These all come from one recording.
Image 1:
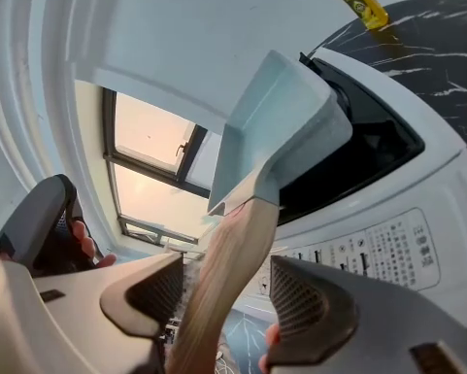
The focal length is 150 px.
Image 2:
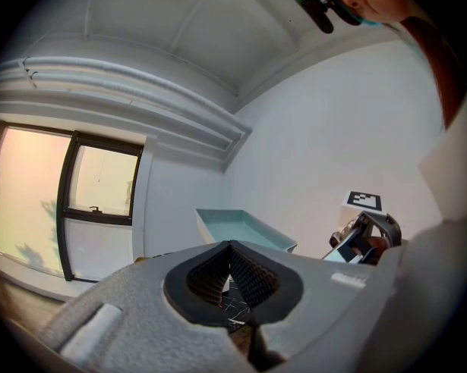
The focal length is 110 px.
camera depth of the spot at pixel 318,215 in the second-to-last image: 109 mm.
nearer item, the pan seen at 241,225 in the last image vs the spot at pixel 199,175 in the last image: The pan seen at 241,225 in the last image.
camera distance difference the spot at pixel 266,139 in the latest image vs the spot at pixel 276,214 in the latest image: 201 mm.
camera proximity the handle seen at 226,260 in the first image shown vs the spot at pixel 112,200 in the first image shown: The handle seen at 226,260 in the first image shown.
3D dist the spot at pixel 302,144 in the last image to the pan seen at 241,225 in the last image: 893 mm.
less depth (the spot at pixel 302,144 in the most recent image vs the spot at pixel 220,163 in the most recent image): The spot at pixel 302,144 in the most recent image.
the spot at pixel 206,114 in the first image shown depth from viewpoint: 776 mm.
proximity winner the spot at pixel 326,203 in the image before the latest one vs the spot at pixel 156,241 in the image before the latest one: The spot at pixel 326,203 in the image before the latest one.
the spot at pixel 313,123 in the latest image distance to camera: 769 mm.
